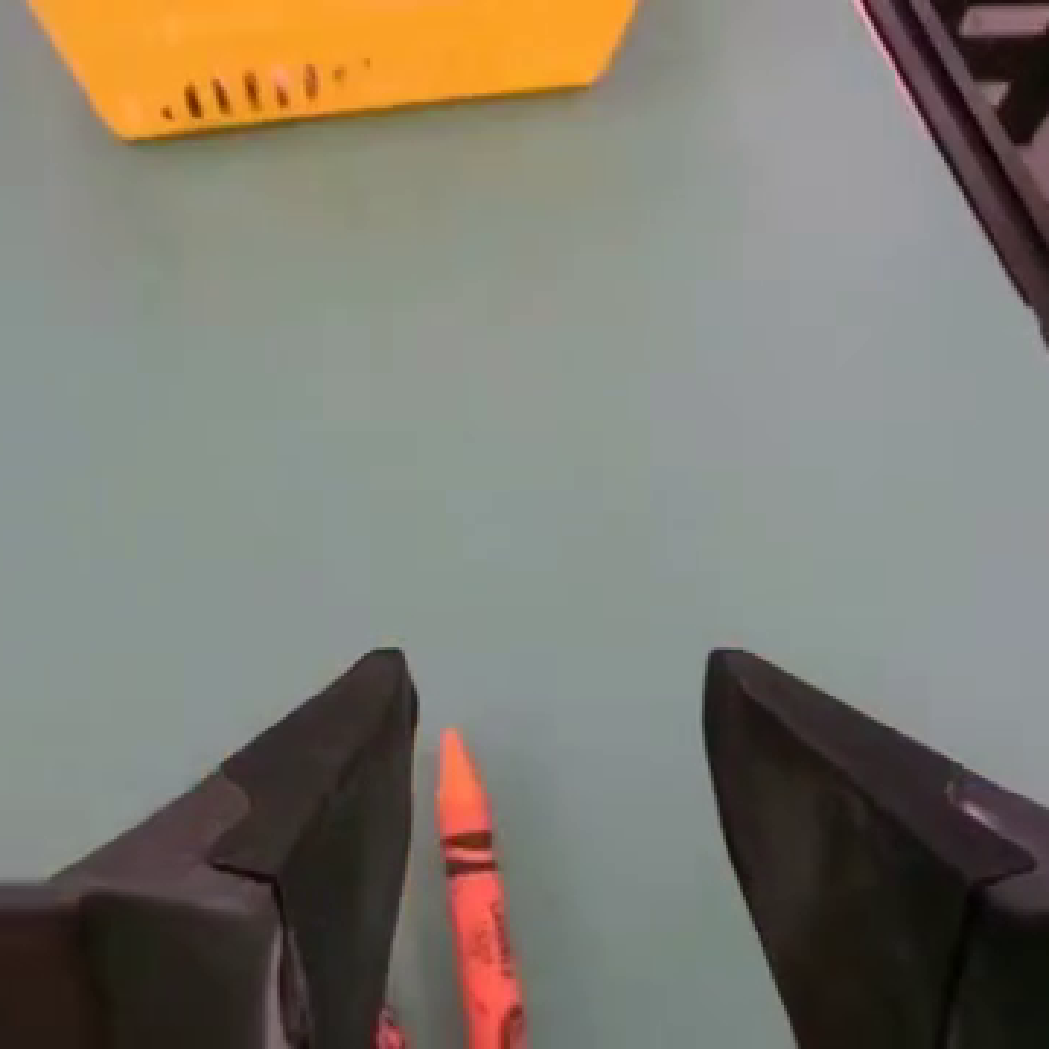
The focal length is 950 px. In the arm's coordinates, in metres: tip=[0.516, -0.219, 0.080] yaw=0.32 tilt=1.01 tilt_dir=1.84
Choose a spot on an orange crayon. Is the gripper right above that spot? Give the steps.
Orange crayon: at (476, 893)
Where the gripper would land: (504, 871)
Error right in the picture ≈ -0.006 m
Error up in the picture ≈ -0.008 m
Picture right, in the arm's axes = (cos(yaw), sin(yaw)) = (cos(0.32), sin(0.32)) = (0.949, 0.315)
Picture up, in the arm's axes = (-sin(yaw), cos(yaw)) = (-0.315, 0.949)
Move = error right * picture right + error up * picture up = -0.006 * (0.949, 0.315) + (-0.008) * (-0.315, 0.949) = (-0.003, -0.009) m
Target = tip + move = (0.516, -0.219) + (-0.003, -0.009) = (0.513, -0.228) m
Length of the move = sqrt((-0.003)^2 + (-0.009)^2) = 0.009 m
Lined up (within 0.02 m)? 0.009 < 0.02, so yes
